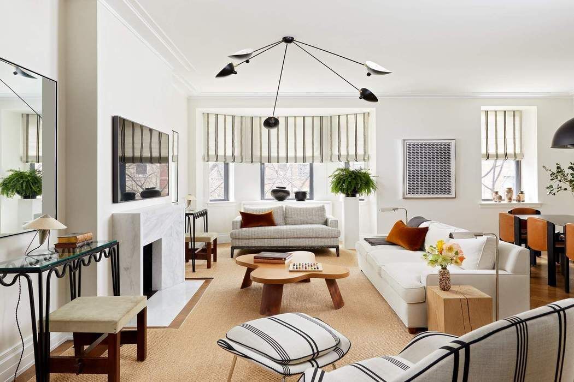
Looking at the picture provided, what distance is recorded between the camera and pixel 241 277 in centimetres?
479

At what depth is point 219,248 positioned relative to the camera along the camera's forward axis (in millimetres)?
6750

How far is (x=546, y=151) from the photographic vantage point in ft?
22.0

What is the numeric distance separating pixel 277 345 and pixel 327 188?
6.04 metres

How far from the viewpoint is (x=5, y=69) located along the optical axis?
2250mm

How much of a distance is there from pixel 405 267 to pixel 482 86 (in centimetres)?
422

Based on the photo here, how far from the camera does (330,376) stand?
4.99ft

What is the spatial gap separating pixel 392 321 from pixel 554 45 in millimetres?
3806

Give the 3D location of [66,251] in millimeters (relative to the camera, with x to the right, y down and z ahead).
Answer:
(-1400, 383, 2352)

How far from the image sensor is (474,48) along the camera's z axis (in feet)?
14.6

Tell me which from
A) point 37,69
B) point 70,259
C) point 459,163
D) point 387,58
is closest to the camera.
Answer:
point 70,259

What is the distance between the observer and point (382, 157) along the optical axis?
22.0 ft

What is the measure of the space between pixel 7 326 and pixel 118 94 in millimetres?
2017

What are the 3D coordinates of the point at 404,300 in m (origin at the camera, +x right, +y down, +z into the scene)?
(0.97, 0.91, 3.04)

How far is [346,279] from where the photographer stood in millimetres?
4645

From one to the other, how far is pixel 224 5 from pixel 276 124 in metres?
2.01

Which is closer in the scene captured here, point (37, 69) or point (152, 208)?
point (37, 69)

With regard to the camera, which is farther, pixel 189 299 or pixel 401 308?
pixel 189 299

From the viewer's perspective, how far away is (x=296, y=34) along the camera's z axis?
157 inches

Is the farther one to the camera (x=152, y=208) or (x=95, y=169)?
(x=152, y=208)

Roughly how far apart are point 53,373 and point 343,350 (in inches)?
72.7

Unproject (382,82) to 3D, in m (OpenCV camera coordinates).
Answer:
(1.52, -1.73, 5.89)

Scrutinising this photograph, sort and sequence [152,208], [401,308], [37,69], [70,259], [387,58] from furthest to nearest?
[387,58] > [152,208] > [401,308] > [37,69] > [70,259]
